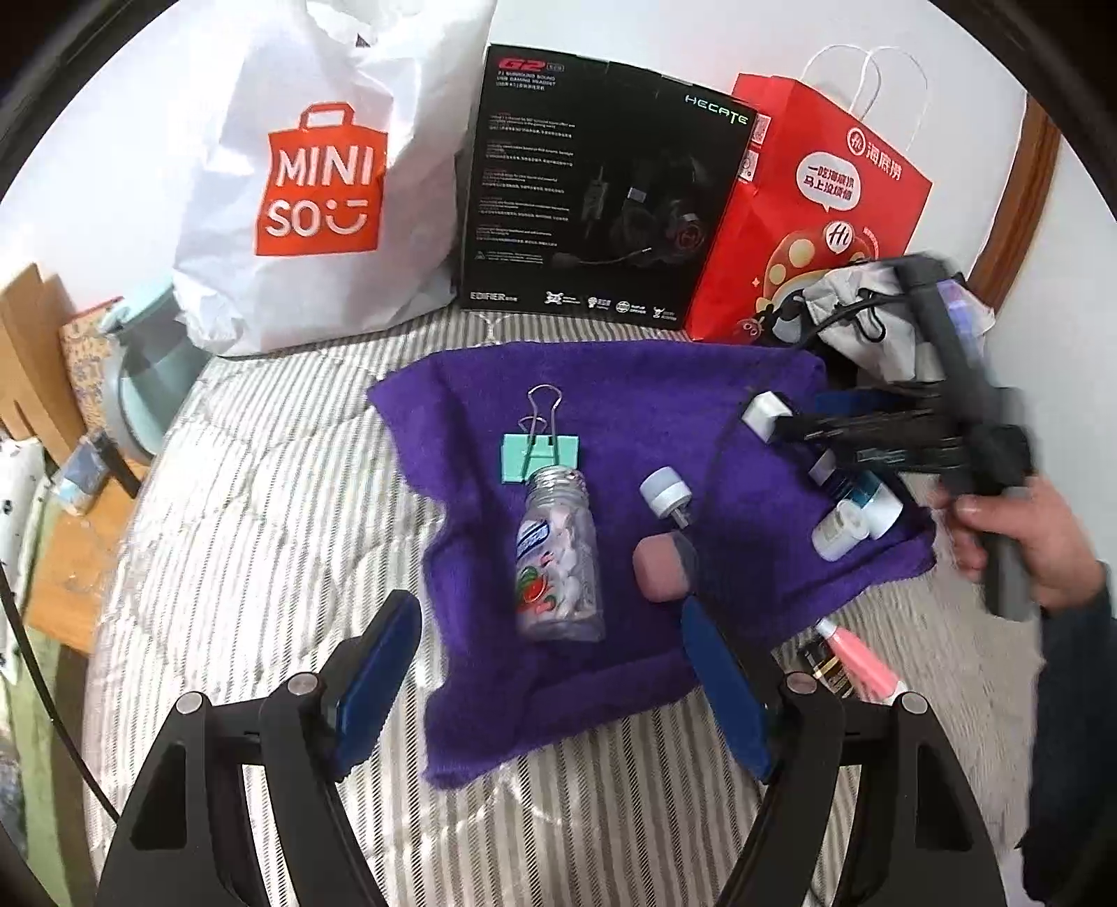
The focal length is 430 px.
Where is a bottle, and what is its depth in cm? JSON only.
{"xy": [556, 540], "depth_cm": 18.0}
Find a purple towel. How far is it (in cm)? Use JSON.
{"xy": [646, 405], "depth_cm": 29.7}
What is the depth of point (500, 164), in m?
0.249
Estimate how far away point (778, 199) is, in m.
0.259
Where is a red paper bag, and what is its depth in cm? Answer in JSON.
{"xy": [824, 193], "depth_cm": 24.5}
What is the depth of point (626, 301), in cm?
35.6
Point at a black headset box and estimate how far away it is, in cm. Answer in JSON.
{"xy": [602, 174], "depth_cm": 26.1}
